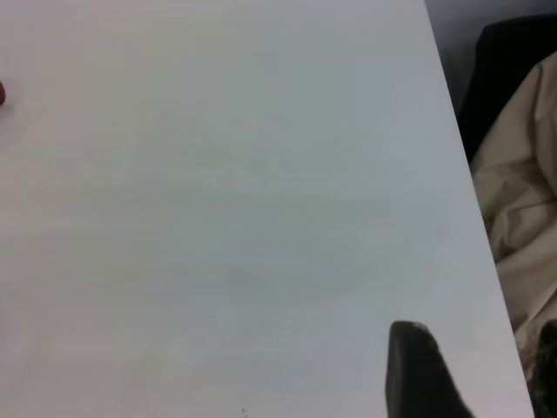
Which lies at the greater depth: the spot at (233, 37) or the spot at (399, 235)? -> the spot at (233, 37)
Guess how far the spot at (351, 272) is from the lens. Give it in cm. -> 47.6 cm
what is distance between the spot at (351, 272) and the spot at (233, 37)
Give it in cm. -> 31.4 cm
how far apart the spot at (399, 235) and the spot at (83, 320)
Give it in cm. -> 28.9 cm
Estimate depth: the spot at (131, 308). Give it in cm. -> 44.4 cm
depth from camera for the spot at (177, 266)
Give it in cm. -> 46.6 cm
Estimate the distance from the camera to the spot at (57, 317). Give it in cm. -> 43.5 cm
